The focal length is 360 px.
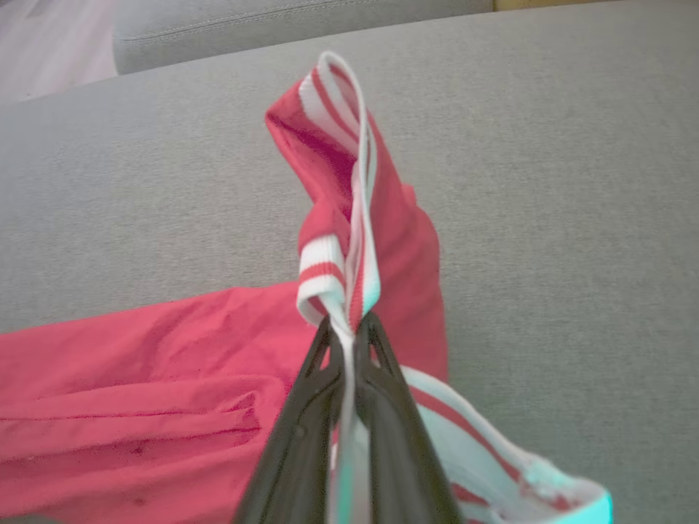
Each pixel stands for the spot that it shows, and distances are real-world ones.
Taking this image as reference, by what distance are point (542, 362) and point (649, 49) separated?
29.2cm

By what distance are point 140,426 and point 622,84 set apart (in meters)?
0.412

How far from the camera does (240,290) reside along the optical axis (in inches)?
9.12

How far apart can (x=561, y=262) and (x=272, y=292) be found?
0.589ft

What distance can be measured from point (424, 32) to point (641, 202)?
254mm

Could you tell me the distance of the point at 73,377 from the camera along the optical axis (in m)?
0.207

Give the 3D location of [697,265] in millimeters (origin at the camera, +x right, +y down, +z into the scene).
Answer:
(205, 2, 208)

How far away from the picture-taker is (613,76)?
0.953 ft

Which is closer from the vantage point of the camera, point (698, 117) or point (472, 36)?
point (698, 117)

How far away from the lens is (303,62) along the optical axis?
0.367 metres

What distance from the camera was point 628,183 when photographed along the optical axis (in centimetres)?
24.0

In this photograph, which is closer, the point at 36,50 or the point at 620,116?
the point at 620,116

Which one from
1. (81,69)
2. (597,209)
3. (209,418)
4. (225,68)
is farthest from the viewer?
(81,69)

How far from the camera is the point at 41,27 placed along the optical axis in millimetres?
1602

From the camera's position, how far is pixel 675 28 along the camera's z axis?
31.3 cm

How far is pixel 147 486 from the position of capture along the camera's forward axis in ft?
0.588

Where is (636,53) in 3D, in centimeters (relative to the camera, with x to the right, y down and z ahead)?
(23.6, -17.2, 30.2)

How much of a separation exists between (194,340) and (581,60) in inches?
14.58

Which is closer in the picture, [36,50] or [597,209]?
[597,209]

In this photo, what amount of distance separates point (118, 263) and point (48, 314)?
2.61 inches

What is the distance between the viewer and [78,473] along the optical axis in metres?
0.189

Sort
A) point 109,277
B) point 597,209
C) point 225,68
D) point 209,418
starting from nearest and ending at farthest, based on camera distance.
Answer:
1. point 209,418
2. point 597,209
3. point 109,277
4. point 225,68

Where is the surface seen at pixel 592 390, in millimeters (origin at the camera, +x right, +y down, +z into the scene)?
(132, 70, 189)
